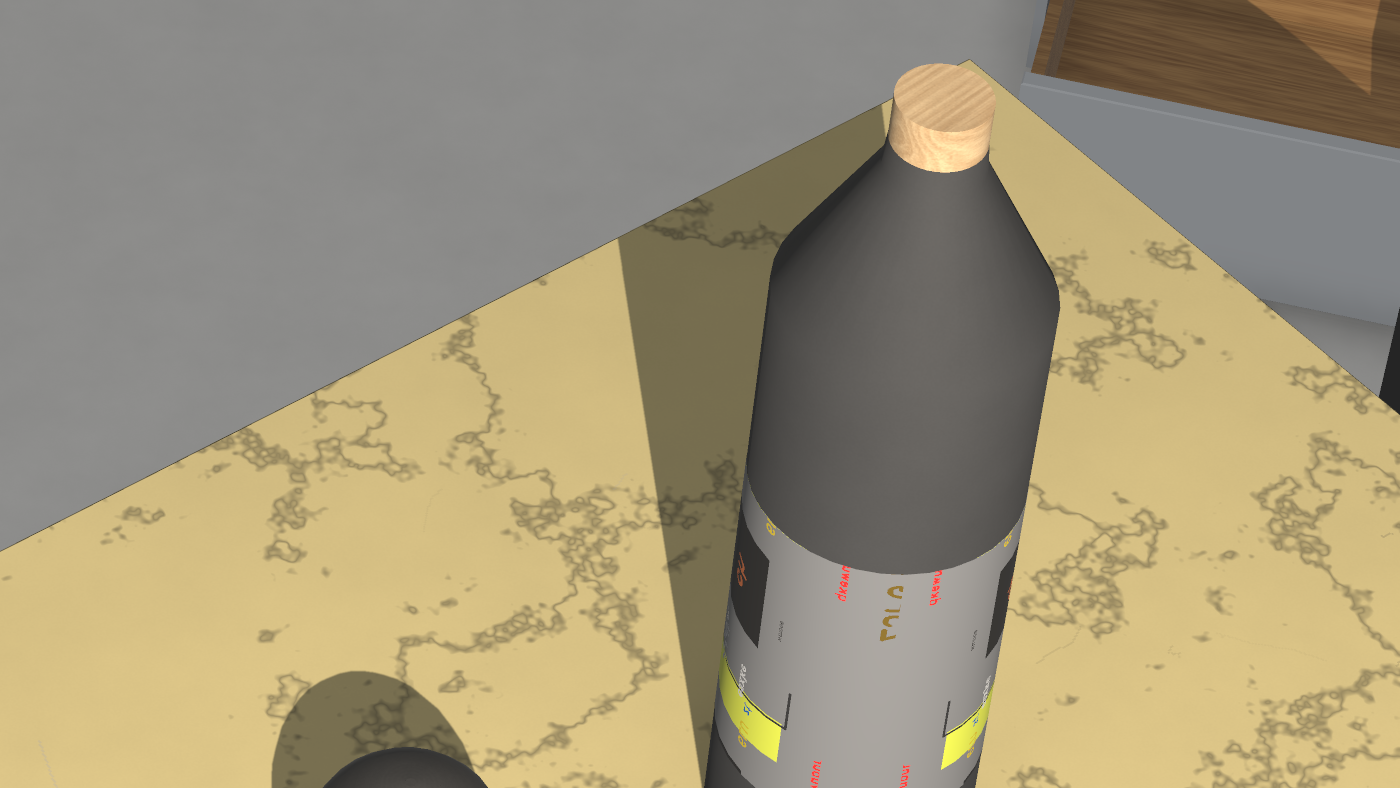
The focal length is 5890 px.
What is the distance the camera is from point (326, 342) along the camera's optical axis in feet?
11.148

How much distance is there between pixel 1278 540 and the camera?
6.698ft

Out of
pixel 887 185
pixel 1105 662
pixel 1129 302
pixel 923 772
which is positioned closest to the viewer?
pixel 887 185

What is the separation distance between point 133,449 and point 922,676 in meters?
1.540

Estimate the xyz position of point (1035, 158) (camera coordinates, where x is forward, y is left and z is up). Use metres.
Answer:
(2.172, -0.124, 0.087)

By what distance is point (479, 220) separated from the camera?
11.424 feet

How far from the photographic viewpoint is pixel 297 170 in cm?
350.0

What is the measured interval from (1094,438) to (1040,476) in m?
0.029

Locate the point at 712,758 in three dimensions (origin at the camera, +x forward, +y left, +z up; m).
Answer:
(1.913, -0.004, -0.118)

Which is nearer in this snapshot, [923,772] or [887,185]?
[887,185]

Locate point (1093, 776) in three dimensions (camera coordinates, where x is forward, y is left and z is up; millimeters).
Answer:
(1956, -131, -127)

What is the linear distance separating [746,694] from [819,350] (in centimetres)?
16.0

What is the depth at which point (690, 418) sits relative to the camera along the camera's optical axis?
6.757 ft

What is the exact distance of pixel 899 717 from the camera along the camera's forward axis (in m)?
1.846

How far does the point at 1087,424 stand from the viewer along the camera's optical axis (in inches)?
81.67

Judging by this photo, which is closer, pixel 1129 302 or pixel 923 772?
pixel 923 772

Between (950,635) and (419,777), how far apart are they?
17.2 cm

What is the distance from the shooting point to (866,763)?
185.9 centimetres

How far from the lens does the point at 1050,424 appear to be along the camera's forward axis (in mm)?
2073

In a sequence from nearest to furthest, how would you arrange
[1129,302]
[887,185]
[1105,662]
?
[887,185], [1105,662], [1129,302]

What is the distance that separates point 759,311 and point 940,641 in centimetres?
30.0

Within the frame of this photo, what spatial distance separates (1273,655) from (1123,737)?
68 millimetres
